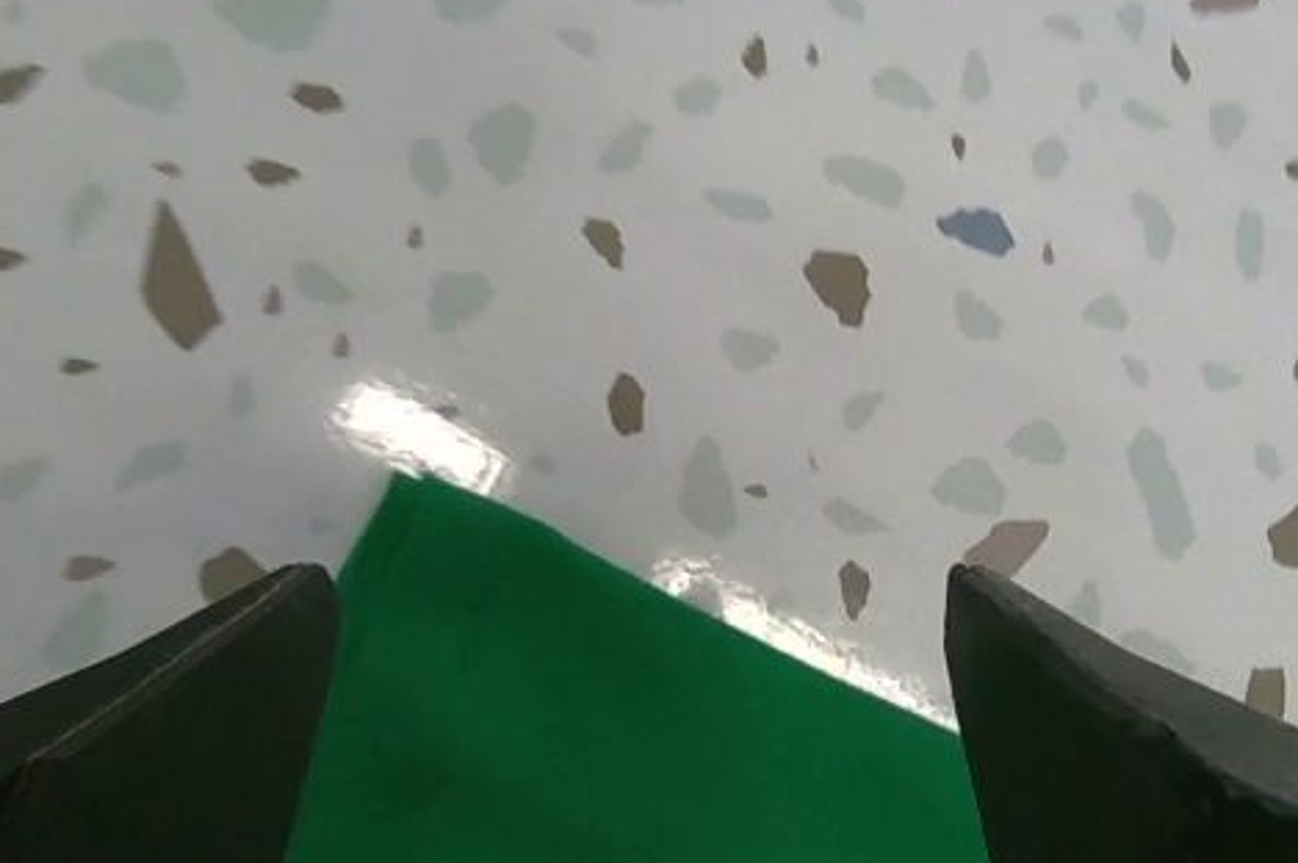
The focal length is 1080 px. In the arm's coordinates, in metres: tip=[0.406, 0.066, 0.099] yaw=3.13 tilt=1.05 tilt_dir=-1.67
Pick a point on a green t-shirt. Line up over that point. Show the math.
Green t-shirt: at (626, 850)
Where the gripper would land: (595, 605)
Offset right in the image ≈ 0.008 m
Offset up in the image ≈ -0.050 m
Image right, in the arm's axes = (cos(yaw), sin(yaw)) = (cos(3.13), sin(3.13)) = (-1.000, 0.012)
Image up, in the arm's axes = (-sin(yaw), cos(yaw)) = (-0.012, -1.000)
Move = offset right × image right + offset up × image up = 0.008 × (-1.000, 0.012) + (-0.050) × (-0.012, -1.000) = (-0.007, 0.050) m
Goal = tip + move = (0.406, 0.066) + (-0.007, 0.050) = (0.399, 0.116) m
Length of the move = √((-0.007)² + 0.050²) = 0.050 m
Lined up to begin with (within 0.02 m)? 0.050 ≥ 0.02, so no
